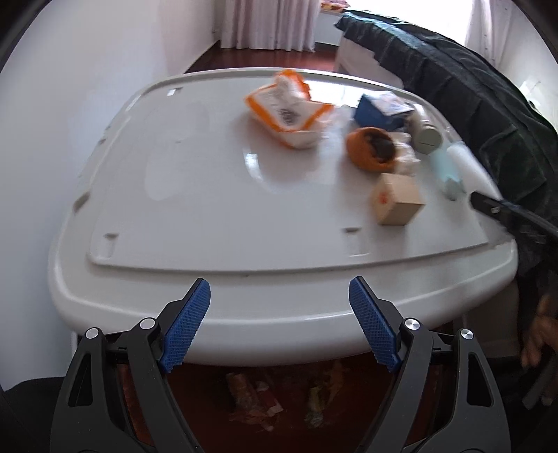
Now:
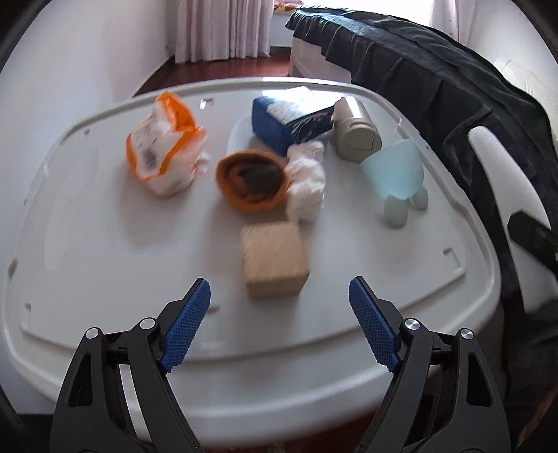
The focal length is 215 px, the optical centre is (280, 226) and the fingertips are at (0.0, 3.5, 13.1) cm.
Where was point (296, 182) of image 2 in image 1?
[400, 155]
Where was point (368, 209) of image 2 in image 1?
[435, 184]
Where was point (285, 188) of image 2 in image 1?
[394, 157]
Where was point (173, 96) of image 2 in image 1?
[295, 74]
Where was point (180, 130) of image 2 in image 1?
[314, 101]
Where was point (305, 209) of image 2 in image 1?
[410, 173]
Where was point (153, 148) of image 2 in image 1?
[293, 109]
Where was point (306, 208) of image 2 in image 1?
[410, 172]
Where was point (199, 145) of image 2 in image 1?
[331, 117]
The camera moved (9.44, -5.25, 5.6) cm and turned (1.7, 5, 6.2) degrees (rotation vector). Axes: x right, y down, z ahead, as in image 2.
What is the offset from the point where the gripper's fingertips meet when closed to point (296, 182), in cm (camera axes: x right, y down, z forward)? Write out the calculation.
In image 1: (400, 155)
Lens distortion: too large to triangulate
Depth by eye ≈ 16.3 cm
Right of the camera ≈ 1.3 cm
Down from the camera ≈ -3.5 cm
From the fingertips = (right, down, depth) - fingertips = (1.3, -3.5, 16.3) - (0.0, 3.5, 13.1) = (1.3, -7.0, 3.2) cm
Is that point where the fingertips would close? no
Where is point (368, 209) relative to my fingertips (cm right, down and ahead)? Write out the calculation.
In image 1: (435, 184)
Lens distortion: too large to triangulate
Depth by eye ≈ 18.8 cm
Right of the camera ≈ 8.2 cm
Down from the camera ≈ -1.6 cm
From the fingertips = (right, down, depth) - fingertips = (8.2, -1.6, 18.8) - (0.0, 3.5, 13.1) = (8.2, -5.1, 5.7) cm
Is that point where the fingertips would close? no
